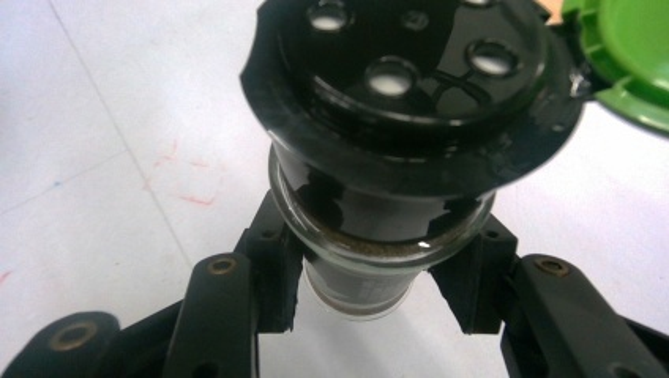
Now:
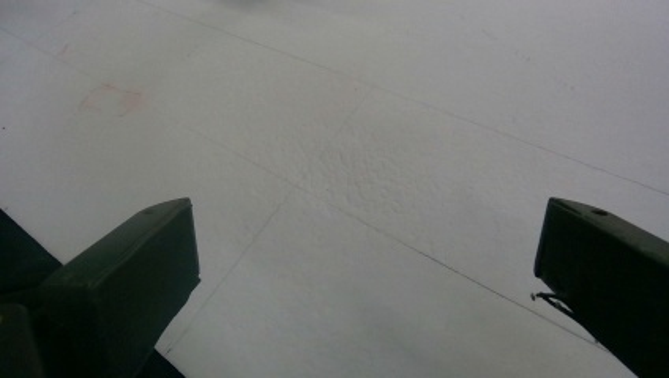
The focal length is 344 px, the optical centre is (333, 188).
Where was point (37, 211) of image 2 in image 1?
out of view
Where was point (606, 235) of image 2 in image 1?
on the gripper
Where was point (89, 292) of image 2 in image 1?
on the gripper
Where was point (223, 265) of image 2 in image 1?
out of view
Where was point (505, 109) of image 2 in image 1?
out of view
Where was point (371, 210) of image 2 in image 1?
out of view
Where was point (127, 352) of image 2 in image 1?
on the gripper
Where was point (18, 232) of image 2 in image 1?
out of view
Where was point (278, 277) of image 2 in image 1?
out of view
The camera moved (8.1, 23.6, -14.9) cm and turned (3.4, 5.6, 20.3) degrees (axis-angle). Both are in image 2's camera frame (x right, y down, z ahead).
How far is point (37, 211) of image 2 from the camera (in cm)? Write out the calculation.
Match in image 1: out of view, so can't triangulate
Depth ≈ 21.5 cm
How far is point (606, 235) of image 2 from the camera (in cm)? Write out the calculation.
Match in image 1: it moves with the camera, so can't triangulate
Depth ≈ 7.0 cm
